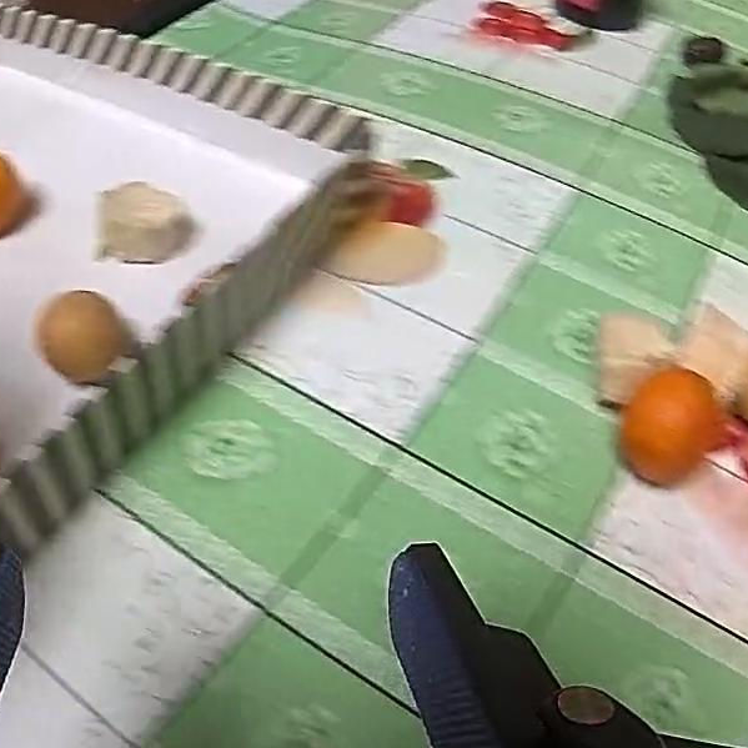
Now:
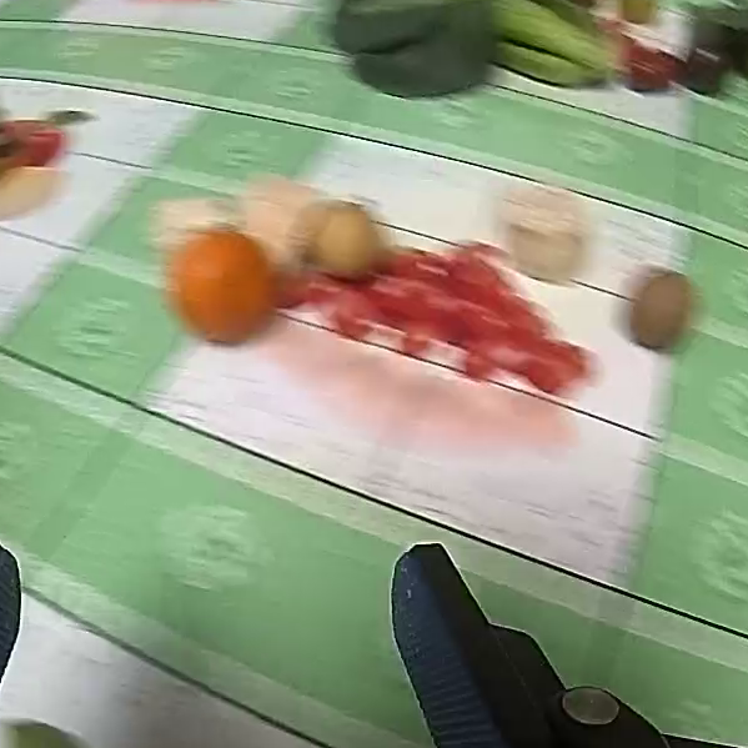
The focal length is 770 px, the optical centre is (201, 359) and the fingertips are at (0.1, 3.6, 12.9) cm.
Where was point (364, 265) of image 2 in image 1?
out of view
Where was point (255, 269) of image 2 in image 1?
[710, 414]
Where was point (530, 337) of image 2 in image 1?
out of view
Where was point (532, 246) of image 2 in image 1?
out of view
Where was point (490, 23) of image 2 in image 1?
out of view
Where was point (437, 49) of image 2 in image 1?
out of view
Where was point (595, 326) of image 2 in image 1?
out of view
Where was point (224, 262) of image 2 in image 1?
[686, 405]
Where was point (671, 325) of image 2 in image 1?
out of view
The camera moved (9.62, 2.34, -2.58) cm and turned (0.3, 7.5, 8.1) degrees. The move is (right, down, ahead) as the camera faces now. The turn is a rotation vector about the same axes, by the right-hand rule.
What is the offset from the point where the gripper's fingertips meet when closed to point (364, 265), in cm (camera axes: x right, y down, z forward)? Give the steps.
Same point in image 1: out of view, so can't triangulate
Estimated depth ≈ 22.1 cm
Right of the camera ≈ 4.8 cm
Down from the camera ≈ -2.8 cm
Offset = (right, down, depth) - fingertips = (4.8, -2.8, 22.1) - (0.1, 3.6, 12.9) = (4.7, -6.4, 9.2) cm
Would the fingertips close on that exact spot? no
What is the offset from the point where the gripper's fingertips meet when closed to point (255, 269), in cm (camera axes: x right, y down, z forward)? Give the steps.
Same point in image 1: (710, 414)
Lens distortion: too large to triangulate
Estimated depth ≈ 20.9 cm
Right of the camera = (x - centre x) · depth / focal length = (255 - 201) · 20.9 / 770 = 1.5 cm
Down from the camera = (y - centre y) · depth / focal length = (269 - 359) · 20.9 / 770 = -2.4 cm
Offset = (right, down, depth) - fingertips = (1.5, -2.4, 20.9) - (0.1, 3.6, 12.9) = (1.4, -6.0, 8.0) cm
Would the fingertips close on that exact spot? no
